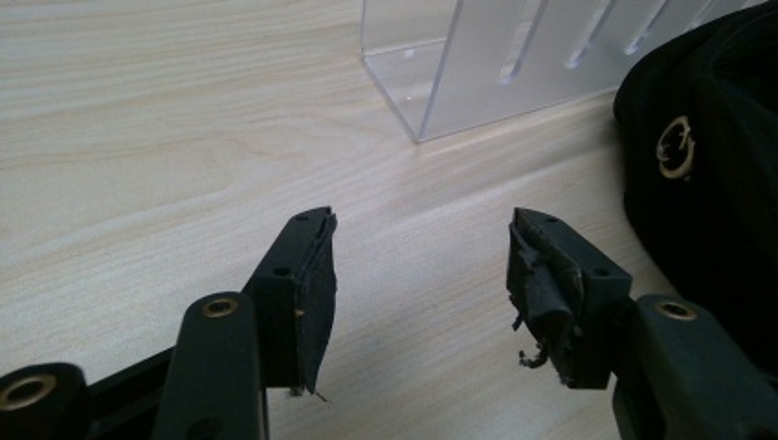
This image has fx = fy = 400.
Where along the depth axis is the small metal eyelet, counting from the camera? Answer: 6.3 in
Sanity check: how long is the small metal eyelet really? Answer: 1.0 in
